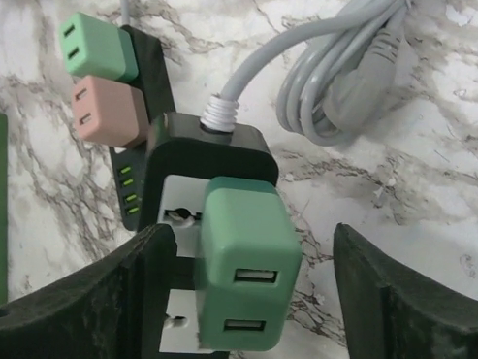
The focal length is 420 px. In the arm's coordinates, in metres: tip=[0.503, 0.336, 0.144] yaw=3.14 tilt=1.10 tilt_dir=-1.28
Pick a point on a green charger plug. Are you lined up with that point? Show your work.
Green charger plug: at (248, 255)
Going straight down, the gripper lands at: (252, 233)
Error right in the picture ~ 0.008 m
Error up in the picture ~ -0.007 m
Picture right, in the arm's axes = (cos(yaw), sin(yaw)) = (cos(3.14), sin(3.14)) = (-1.000, 0.002)
Picture up, in the arm's axes = (-sin(yaw), cos(yaw)) = (-0.002, -1.000)
Move = error right * picture right + error up * picture up = 0.008 * (-1.000, 0.002) + (-0.007) * (-0.002, -1.000) = (-0.008, 0.007) m
Goal = tip + move = (0.503, 0.336) + (-0.008, 0.007) = (0.495, 0.343) m
Distance to move = sqrt((-0.008)**2 + 0.007**2) = 0.011 m
Lined up (within 0.02 m)? 0.011 < 0.02, so yes
